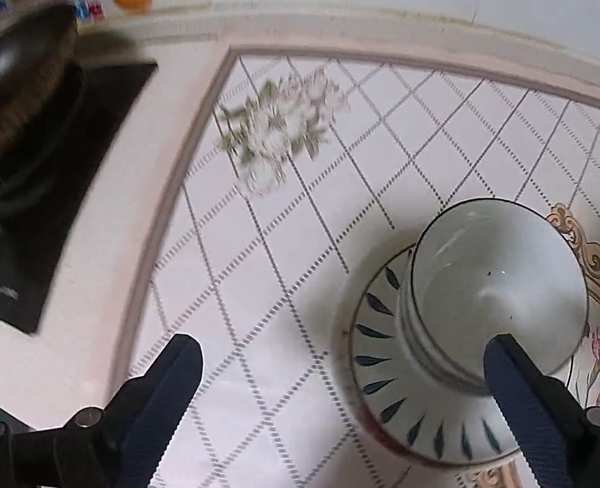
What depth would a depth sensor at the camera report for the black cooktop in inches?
15.5
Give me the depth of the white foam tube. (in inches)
Not in the image
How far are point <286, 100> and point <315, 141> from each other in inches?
3.0
